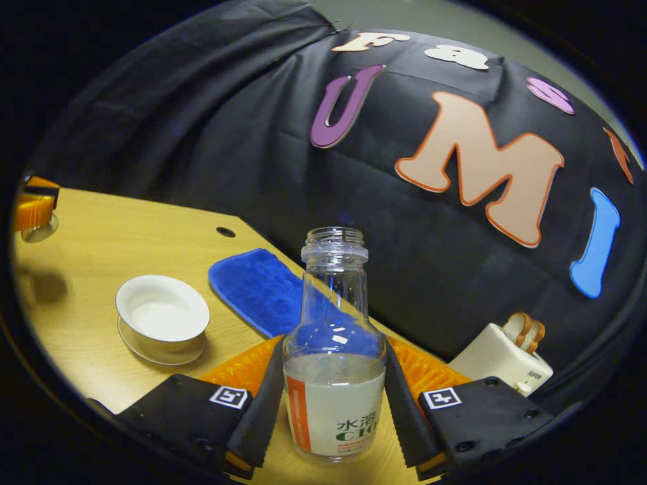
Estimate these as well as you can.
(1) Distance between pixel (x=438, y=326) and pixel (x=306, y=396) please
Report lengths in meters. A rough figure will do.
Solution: 0.41
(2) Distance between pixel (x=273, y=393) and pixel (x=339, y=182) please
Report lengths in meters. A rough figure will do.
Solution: 0.48
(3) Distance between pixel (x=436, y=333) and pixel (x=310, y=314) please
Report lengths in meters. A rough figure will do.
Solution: 0.41
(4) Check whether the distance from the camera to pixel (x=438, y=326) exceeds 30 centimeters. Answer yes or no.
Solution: yes
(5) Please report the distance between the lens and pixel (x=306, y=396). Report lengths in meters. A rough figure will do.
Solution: 0.08
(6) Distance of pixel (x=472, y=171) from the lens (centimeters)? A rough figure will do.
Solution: 32
